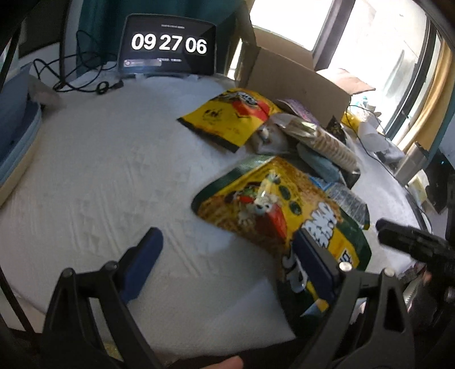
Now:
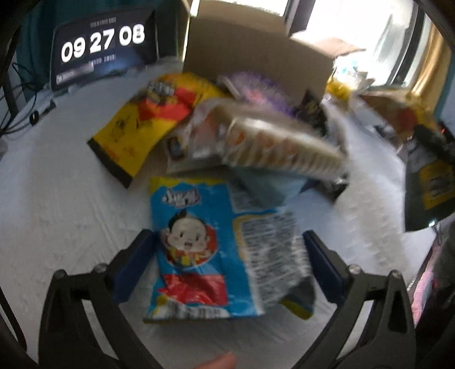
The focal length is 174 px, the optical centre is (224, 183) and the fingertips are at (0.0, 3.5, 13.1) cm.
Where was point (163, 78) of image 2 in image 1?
[243, 90]
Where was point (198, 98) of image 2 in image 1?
[271, 110]
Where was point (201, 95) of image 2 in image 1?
[273, 109]
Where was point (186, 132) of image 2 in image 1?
[268, 129]
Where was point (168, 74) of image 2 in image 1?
[242, 89]
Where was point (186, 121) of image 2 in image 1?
[266, 123]
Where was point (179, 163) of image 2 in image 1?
[266, 146]
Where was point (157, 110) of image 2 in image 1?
[251, 110]
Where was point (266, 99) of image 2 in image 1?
[310, 119]
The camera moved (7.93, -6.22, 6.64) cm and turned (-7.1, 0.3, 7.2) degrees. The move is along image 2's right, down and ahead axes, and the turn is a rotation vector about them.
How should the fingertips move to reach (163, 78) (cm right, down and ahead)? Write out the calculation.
In image 1: (243, 90)
Lens distortion: too large to triangulate
Estimated depth ≈ 16.7 cm
Right of the camera ≈ -7.2 cm
Down from the camera ≈ -12.4 cm
From the fingertips = (right, down, depth) - fingertips = (-7.2, -12.4, 16.7) - (0.0, 3.5, 13.1) = (-7.2, -15.9, 3.6) cm
Would closing now pinch that exact spot? no
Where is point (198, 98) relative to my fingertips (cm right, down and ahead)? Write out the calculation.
In image 1: (271, 110)
Lens distortion: too large to triangulate
Estimated depth ≈ 15.6 cm
Right of the camera ≈ -2.7 cm
Down from the camera ≈ -8.4 cm
From the fingertips = (right, down, depth) - fingertips = (-2.7, -8.4, 15.6) - (0.0, 3.5, 13.1) = (-2.7, -11.9, 2.5) cm
Would closing now pinch that exact spot? no
